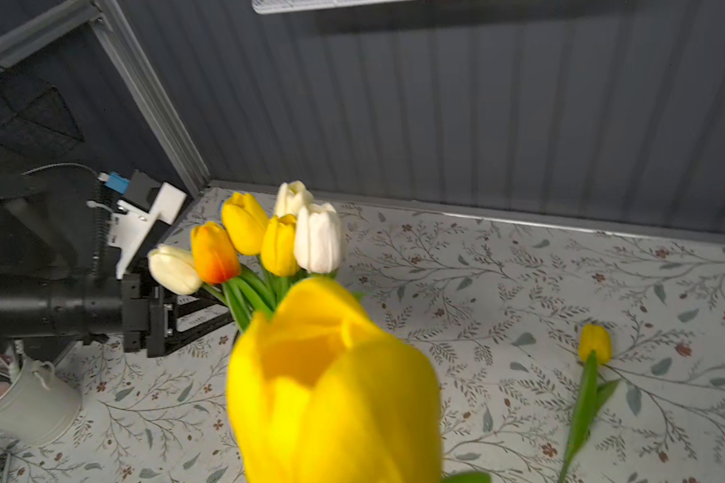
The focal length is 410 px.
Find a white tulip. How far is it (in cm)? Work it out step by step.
Pixel: (318, 223)
Edges: (295, 238), (344, 238)
Span in pixels = 344 - 295 = 49 px
Physical span ~ 3.3 cm
Distance = focal length * physical span / span in pixels = 410 * 3.3 / 49 = 27.6 cm
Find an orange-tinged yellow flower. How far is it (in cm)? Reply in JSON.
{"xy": [216, 259], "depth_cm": 30.4}
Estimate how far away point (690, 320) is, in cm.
48.5
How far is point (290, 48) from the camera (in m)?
0.650
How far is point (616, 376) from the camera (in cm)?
47.1
